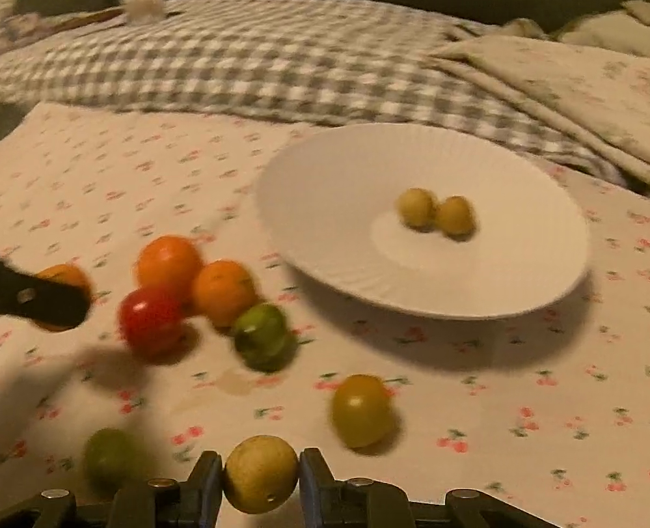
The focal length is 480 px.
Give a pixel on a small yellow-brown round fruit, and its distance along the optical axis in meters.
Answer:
[261, 474], 0.121 meters

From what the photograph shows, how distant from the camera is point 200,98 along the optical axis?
0.492m

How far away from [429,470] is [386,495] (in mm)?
123

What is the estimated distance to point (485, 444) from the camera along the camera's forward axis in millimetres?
206

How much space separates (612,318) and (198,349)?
0.253 m

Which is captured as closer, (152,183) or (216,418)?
(216,418)

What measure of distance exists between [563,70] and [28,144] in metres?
0.640

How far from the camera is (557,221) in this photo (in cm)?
29.7

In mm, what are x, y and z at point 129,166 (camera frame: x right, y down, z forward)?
(-177, -95, 419)

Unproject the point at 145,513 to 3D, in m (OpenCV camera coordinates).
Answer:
(-0.031, 0.044, 0.073)

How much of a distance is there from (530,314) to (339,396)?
0.458ft

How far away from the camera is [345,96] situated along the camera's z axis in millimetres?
453

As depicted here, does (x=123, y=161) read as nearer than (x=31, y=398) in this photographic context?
No

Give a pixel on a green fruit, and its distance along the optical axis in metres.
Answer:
(110, 456), 0.174 metres

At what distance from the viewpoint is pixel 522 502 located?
182mm

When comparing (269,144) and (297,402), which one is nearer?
(297,402)

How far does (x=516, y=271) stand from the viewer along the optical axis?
276 mm

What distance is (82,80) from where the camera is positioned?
54.1cm

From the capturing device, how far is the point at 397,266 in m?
0.297

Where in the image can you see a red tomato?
(151, 319)
